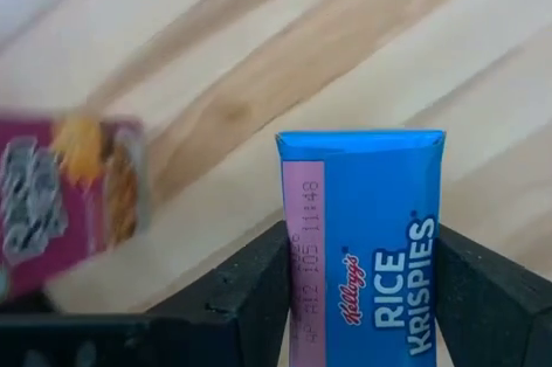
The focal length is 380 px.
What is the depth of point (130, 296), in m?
0.25
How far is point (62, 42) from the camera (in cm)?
23.4
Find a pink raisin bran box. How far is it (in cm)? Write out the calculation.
Position in the image: (46, 184)
Endpoints: (46, 117), (46, 279)
Apparent span = 279 - 117 = 162 px
Actual span ~ 7.1 cm
Depth = focal length * actual span / apparent span = 380 * 7.1 / 162 = 16.7 cm
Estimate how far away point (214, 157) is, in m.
0.23
